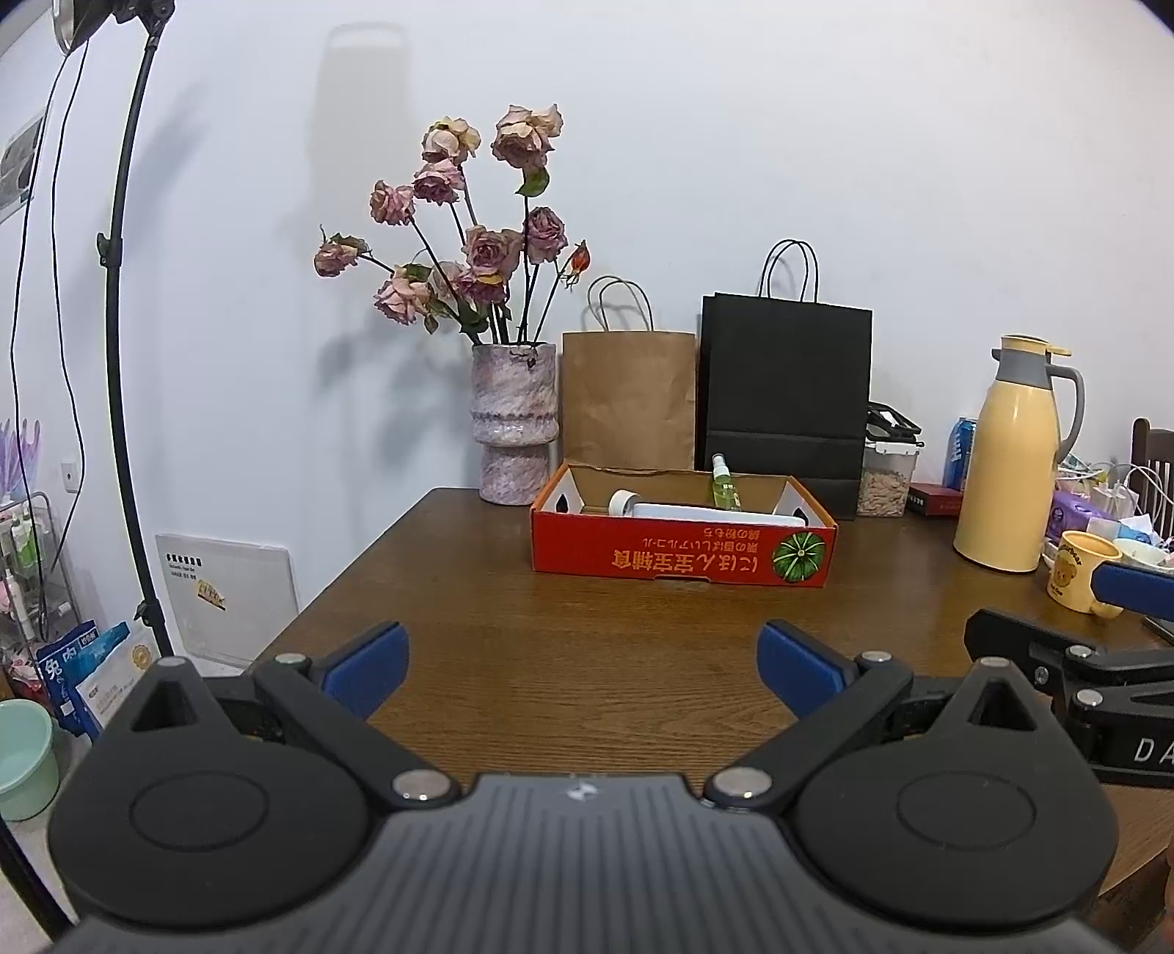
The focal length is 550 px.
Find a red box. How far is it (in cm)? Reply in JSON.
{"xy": [682, 553], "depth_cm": 56.6}
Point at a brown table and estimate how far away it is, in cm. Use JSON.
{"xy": [588, 624], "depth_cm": 48.8}
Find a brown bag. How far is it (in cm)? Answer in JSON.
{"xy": [627, 396], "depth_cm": 82.0}
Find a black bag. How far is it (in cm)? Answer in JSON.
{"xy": [784, 401], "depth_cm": 76.1}
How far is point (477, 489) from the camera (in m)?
0.896
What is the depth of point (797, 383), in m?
0.754
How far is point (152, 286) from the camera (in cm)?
86.9
